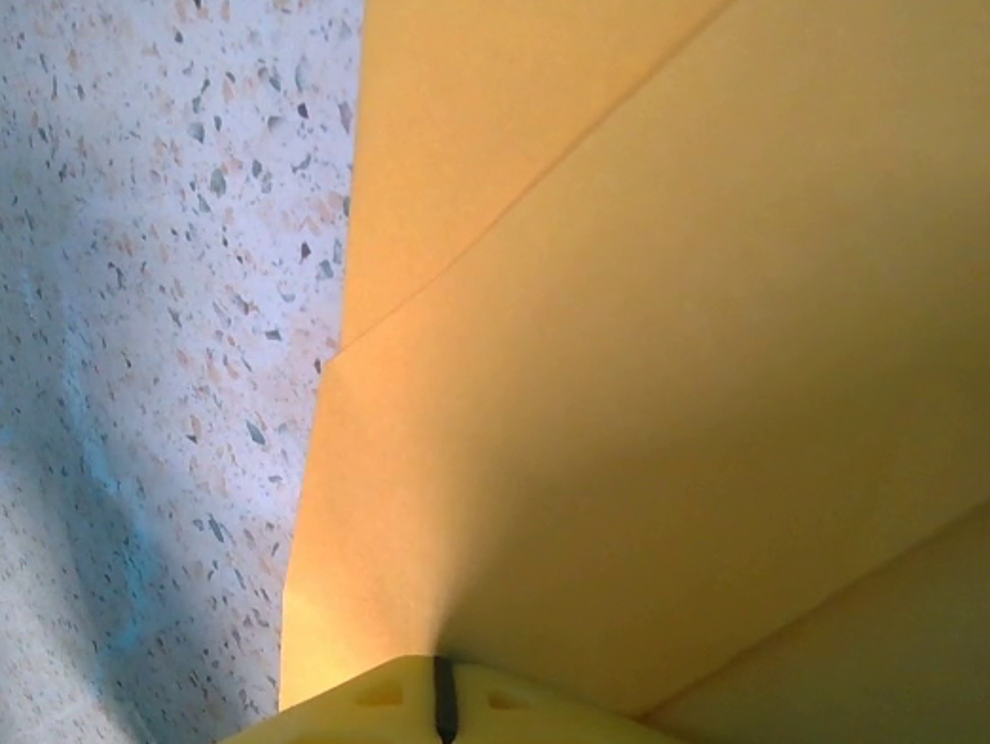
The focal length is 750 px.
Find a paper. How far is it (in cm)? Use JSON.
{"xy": [733, 361], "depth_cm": 5.8}
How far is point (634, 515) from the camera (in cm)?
6.8
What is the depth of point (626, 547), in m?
0.07
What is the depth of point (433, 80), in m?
0.07
